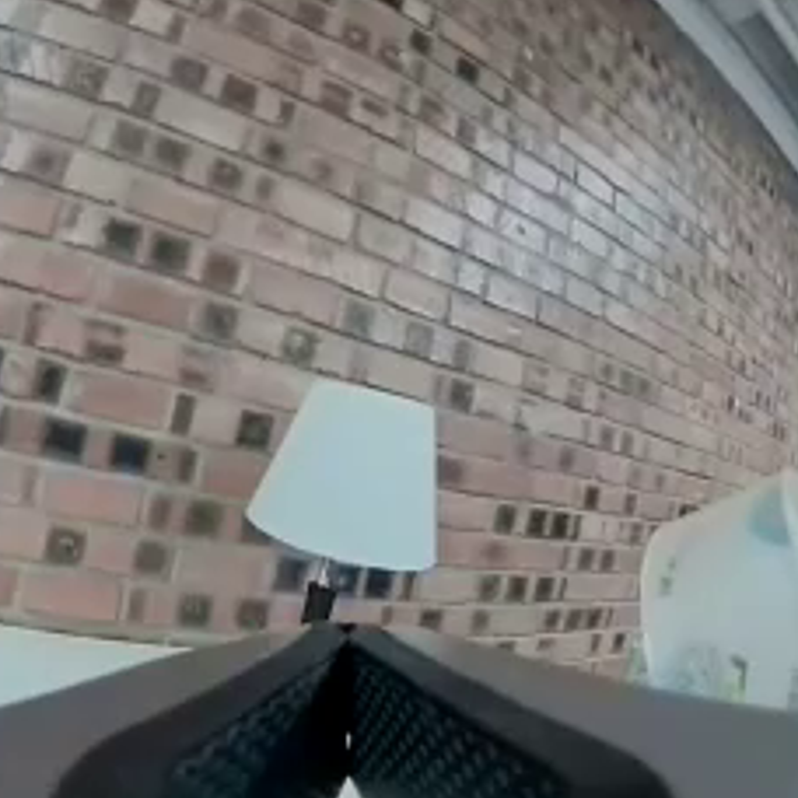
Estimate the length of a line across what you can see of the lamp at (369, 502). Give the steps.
Real size ≈ 18.5 cm
Opposite edges: (253, 502), (435, 502)
Size in the image = 435 - 253 = 182 px
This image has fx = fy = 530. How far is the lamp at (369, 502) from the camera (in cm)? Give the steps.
Depth = focal length × real size / size in the image = 530 × 18.5 / 182 = 53.9 cm
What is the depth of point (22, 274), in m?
0.532
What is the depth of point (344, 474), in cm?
49.8
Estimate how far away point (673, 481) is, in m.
1.057
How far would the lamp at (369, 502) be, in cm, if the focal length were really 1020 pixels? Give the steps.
Depth = focal length × real size / size in the image = 1020 × 18.5 / 182 = 103.7 cm
